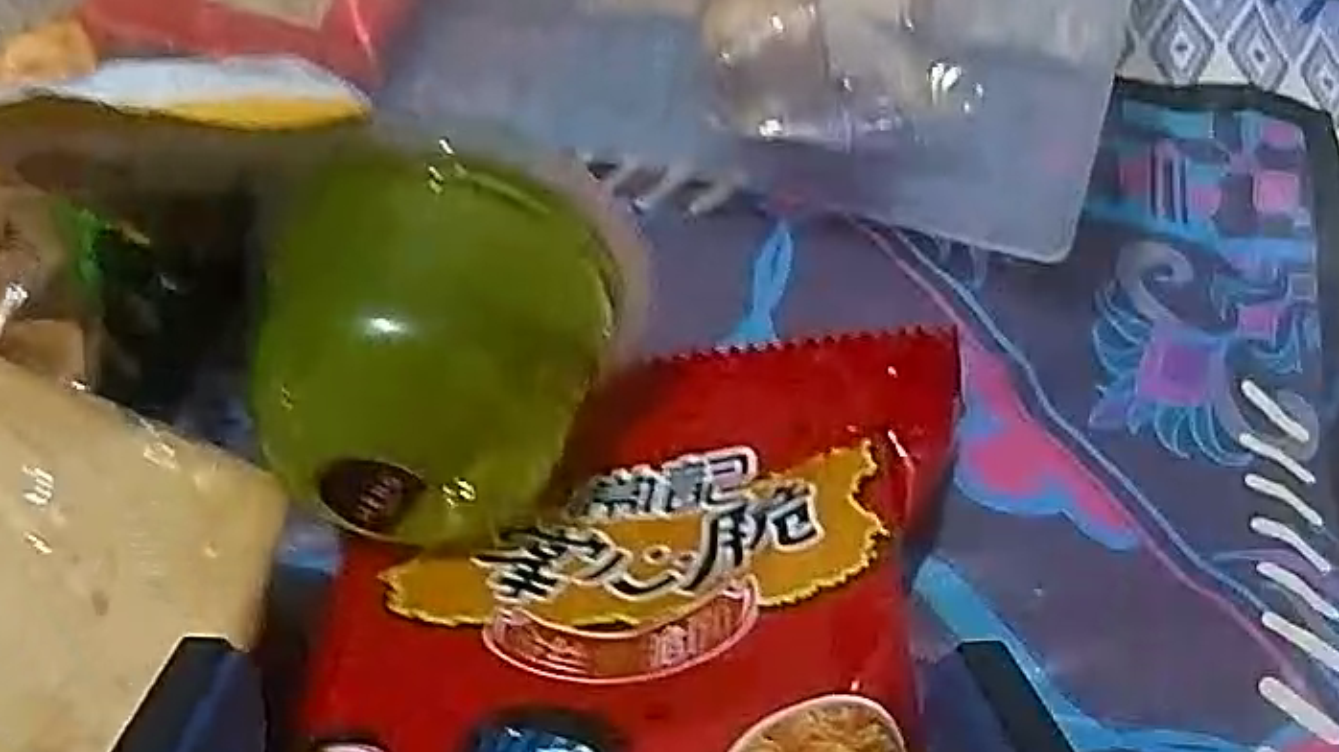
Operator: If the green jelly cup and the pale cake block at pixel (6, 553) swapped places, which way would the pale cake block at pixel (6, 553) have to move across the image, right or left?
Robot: Right
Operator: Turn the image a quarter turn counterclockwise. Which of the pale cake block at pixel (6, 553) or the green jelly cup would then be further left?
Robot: The green jelly cup
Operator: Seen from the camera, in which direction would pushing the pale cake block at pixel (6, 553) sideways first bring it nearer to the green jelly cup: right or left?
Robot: Right
